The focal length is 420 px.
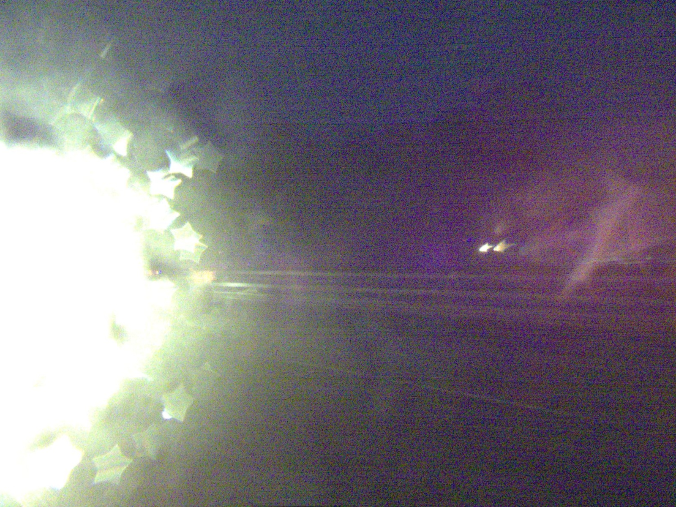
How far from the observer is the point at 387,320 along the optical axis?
12044 mm

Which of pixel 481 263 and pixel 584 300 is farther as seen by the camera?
pixel 481 263

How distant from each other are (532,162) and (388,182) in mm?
21069

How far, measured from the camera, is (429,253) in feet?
115

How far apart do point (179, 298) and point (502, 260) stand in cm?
2882

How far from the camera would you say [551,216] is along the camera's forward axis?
34.7 m

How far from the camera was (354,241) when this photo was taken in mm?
43879

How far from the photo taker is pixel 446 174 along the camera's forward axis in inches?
1768

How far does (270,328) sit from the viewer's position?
3806cm

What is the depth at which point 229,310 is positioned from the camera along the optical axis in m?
15.6

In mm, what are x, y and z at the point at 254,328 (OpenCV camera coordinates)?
(-7366, 6474, 36841)

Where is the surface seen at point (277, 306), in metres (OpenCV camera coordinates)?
(-2.07, 1.78, 14.34)

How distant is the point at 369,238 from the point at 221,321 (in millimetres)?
27762

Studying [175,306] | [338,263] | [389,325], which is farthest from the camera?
[338,263]

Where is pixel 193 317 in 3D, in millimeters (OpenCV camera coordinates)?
(-4963, 2125, 14123)

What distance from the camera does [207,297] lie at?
1637cm

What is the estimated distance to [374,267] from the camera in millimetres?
38230

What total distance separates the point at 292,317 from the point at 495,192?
27481mm

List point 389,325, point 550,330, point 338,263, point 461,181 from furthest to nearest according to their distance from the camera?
point 461,181 → point 338,263 → point 389,325 → point 550,330

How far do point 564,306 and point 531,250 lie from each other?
24583 mm

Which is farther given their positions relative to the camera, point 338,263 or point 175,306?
point 338,263

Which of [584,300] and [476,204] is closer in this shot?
[584,300]

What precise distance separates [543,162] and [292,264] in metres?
24.6
